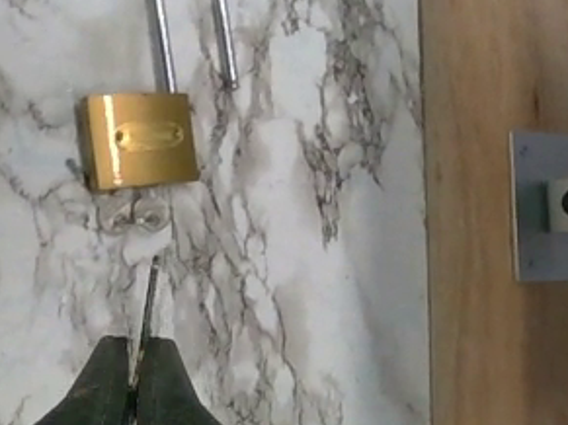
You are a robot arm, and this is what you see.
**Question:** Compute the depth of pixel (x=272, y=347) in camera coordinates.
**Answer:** 42.2 cm

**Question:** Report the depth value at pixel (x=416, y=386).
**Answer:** 48.6 cm

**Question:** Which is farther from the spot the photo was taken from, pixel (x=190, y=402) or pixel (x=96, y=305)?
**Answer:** pixel (x=96, y=305)

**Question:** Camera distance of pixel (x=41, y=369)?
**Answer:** 34.2 cm

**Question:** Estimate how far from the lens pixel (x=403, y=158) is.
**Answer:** 49.3 cm

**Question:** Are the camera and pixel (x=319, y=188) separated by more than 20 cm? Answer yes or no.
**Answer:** yes

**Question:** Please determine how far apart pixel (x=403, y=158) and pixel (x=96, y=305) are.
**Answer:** 22.3 cm

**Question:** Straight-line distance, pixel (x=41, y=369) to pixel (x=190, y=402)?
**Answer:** 26.2 cm

